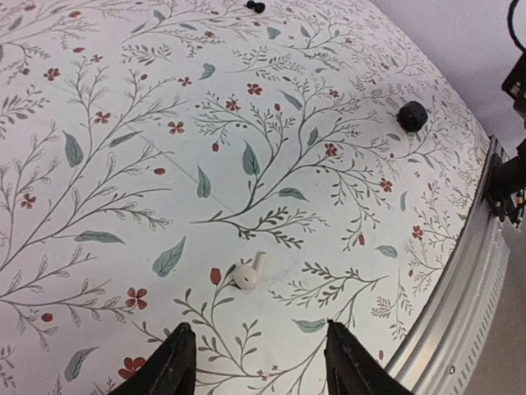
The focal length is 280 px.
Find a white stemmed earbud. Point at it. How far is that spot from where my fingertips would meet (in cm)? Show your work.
Where the fingertips would meet: at (261, 335), depth ≈ 9.4 cm
White stemmed earbud: at (247, 275), depth ≈ 17.6 cm
Ahead = object depth - fingertip depth = 17.6 - 9.4 = 8.2 cm
Right of the fingertips ≈ -0.9 cm
Down from the fingertips ≈ 0.1 cm
Straight-line distance = √(ahead² + right² + down²) = √(8.2² + (-0.9)² + 0.1²) = 8.2 cm
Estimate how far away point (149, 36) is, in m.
0.25
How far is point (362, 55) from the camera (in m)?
0.39
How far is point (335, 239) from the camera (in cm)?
22.6
